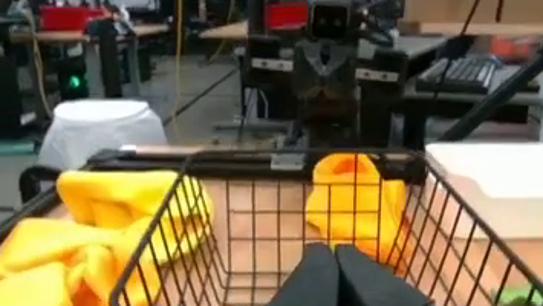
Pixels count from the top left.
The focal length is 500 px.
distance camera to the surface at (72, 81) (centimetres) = 527.1
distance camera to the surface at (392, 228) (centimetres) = 52.3
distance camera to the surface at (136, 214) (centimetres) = 57.2
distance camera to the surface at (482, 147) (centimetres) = 65.7
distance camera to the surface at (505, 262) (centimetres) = 51.1
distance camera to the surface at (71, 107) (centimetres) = 268.4
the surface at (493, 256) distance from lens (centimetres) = 52.4
